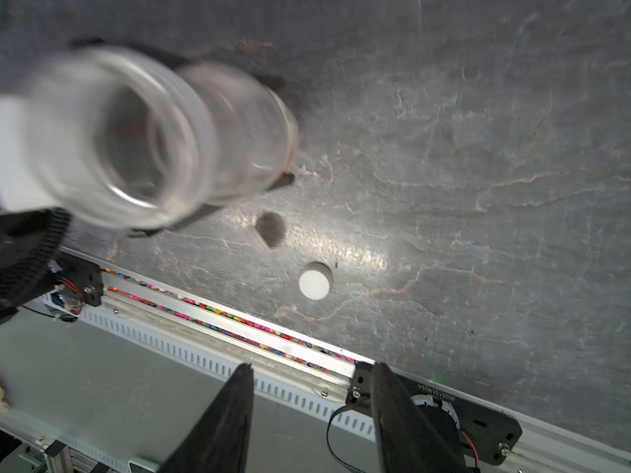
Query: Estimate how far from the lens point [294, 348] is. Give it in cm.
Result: I'd estimate 36.5 centimetres.
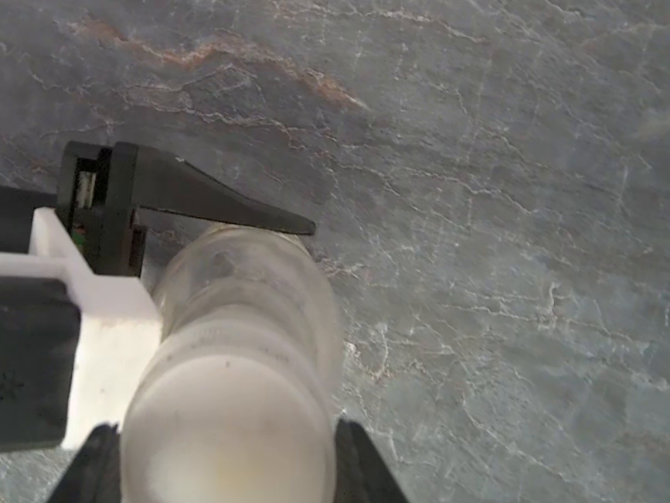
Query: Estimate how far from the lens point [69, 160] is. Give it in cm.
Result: I'd estimate 16.9 centimetres.
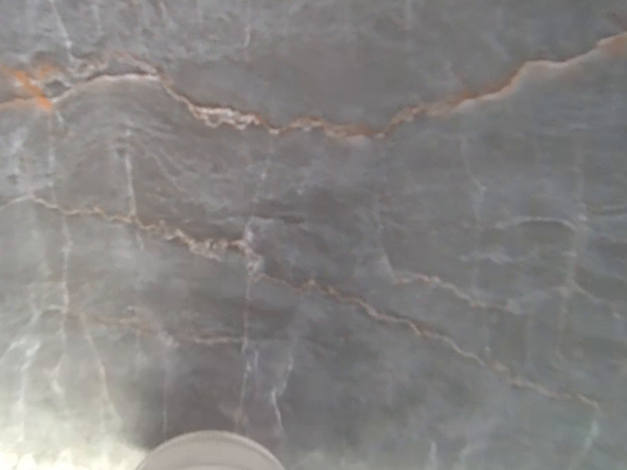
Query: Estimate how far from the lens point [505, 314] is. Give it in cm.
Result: I'd estimate 11.6 centimetres.
